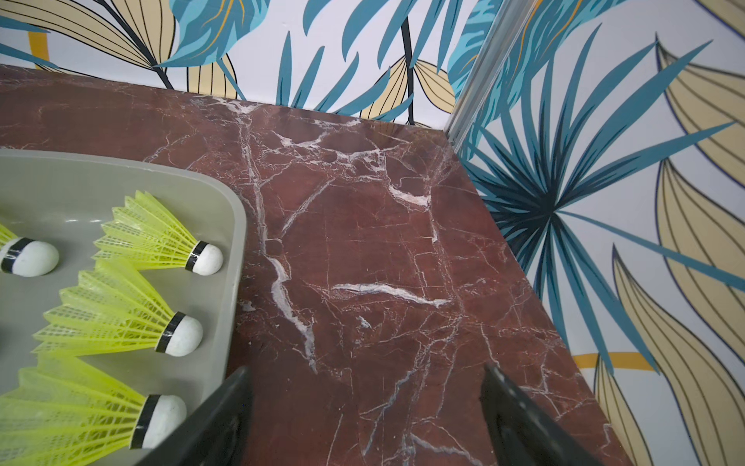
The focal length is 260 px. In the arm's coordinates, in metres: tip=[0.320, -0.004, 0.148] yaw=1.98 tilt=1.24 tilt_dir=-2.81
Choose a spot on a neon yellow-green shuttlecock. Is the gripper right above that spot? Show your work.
Neon yellow-green shuttlecock: at (112, 316)
Where the gripper would land: (325, 438)
Gap right in the image ≈ -0.145 m
Gap up in the image ≈ 0.047 m
Image right, in the arm's axes = (cos(yaw), sin(yaw)) = (cos(1.98), sin(1.98)) = (-0.398, 0.917)
Image up, in the arm's axes = (-sin(yaw), cos(yaw)) = (-0.917, -0.398)
Move = gap right · image right + gap up · image up = -0.145 · (-0.398, 0.917) + 0.047 · (-0.917, -0.398) = (0.015, -0.152) m
New position = tip + move = (0.320, -0.004) + (0.015, -0.152) = (0.335, -0.156) m
Length of the move = √(0.015² + (-0.152)²) = 0.153 m
Lined up (within 0.02 m)? 0.153 ≥ 0.02, so no
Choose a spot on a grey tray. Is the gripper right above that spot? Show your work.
Grey tray: at (60, 191)
Where the gripper would land: (325, 438)
Gap right in the image ≈ -0.247 m
Gap up in the image ≈ 0.143 m
Image right, in the arm's axes = (cos(yaw), sin(yaw)) = (cos(1.98), sin(1.98)) = (-0.398, 0.917)
Image up, in the arm's axes = (-sin(yaw), cos(yaw)) = (-0.917, -0.398)
Move = gap right · image right + gap up · image up = -0.247 · (-0.398, 0.917) + 0.143 · (-0.917, -0.398) = (-0.033, -0.283) m
New position = tip + move = (0.320, -0.004) + (-0.033, -0.283) = (0.287, -0.287) m
Length of the move = √((-0.033)² + (-0.283)²) = 0.285 m
Lined up (within 0.02 m)? 0.285 ≥ 0.02, so no
